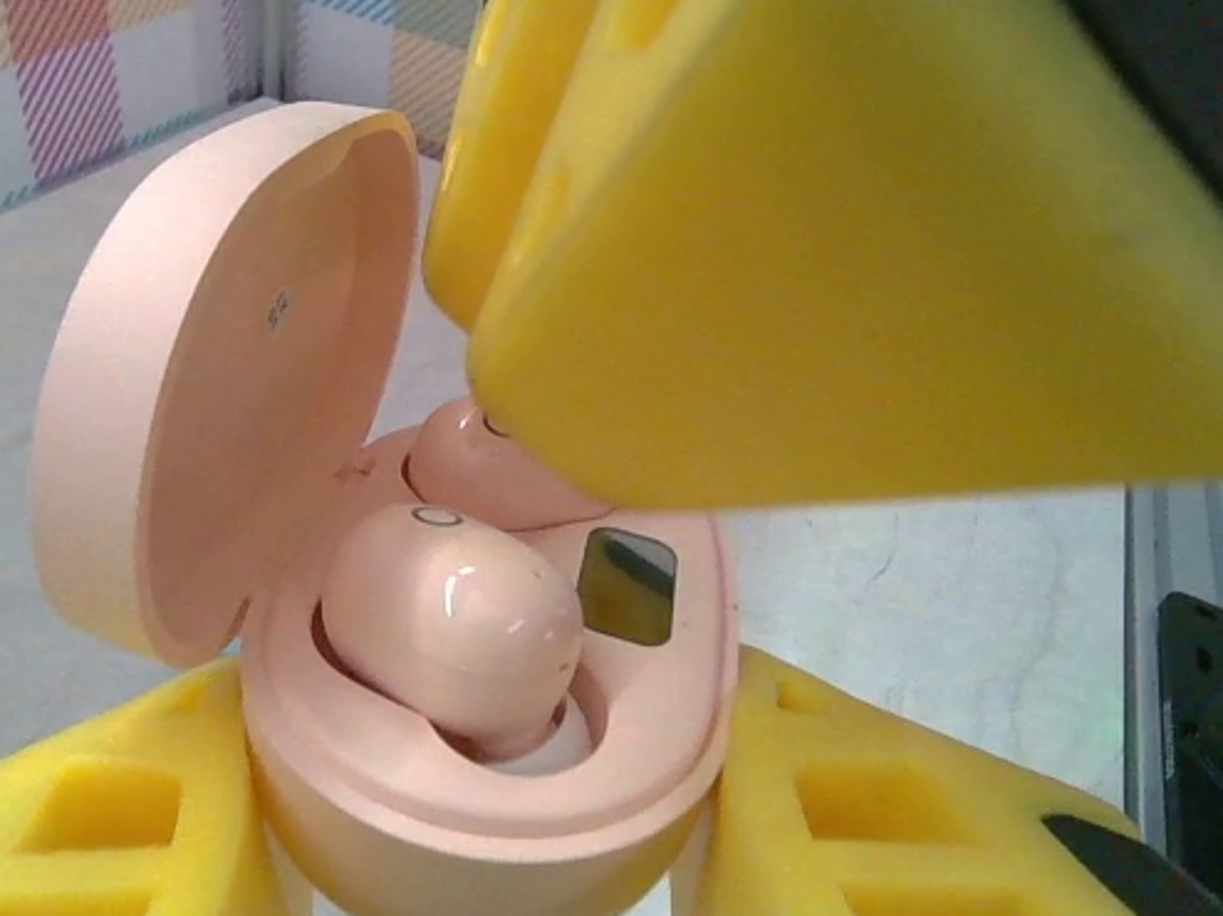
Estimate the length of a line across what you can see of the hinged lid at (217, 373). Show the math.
Real size ≈ 4.2 cm
Opposite edges: (140, 651), (292, 105)
Size in pixels = √((292 - 140)² + (651 - 105)²) = 567 px
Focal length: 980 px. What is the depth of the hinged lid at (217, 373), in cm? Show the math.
Depth = focal length · real size / size in pixels = 980 · 4.2 / 567 = 7.3 cm
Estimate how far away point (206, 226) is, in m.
0.061
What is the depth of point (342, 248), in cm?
9.1
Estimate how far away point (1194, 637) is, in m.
0.471
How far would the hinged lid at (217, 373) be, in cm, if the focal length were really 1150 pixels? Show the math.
Depth = focal length · real size / size in pixels = 1150 · 4.2 / 567 = 8.5 cm
